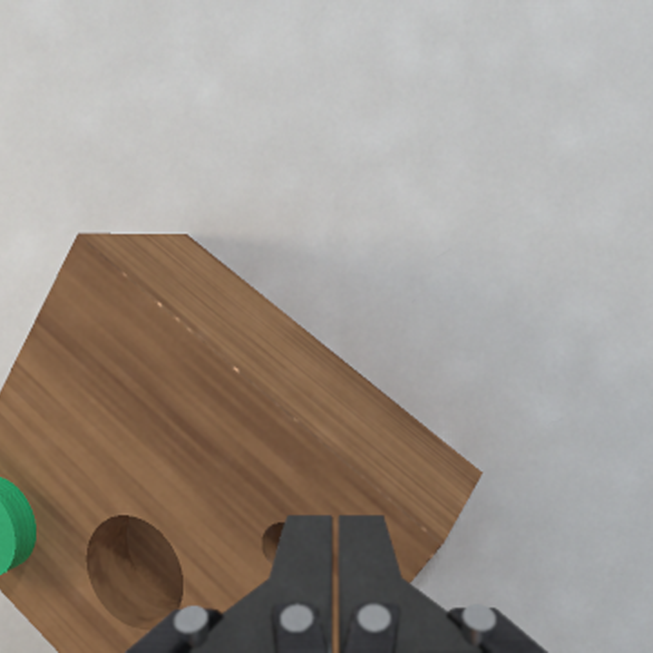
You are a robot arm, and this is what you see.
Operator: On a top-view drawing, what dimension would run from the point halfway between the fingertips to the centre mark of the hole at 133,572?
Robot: 4 inches.
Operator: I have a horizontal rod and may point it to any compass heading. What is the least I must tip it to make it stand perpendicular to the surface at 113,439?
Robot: 90 deg.
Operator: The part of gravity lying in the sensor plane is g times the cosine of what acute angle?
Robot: 66 deg.
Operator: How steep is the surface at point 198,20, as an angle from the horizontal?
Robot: 0 deg.
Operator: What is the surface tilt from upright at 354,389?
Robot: 0 deg.
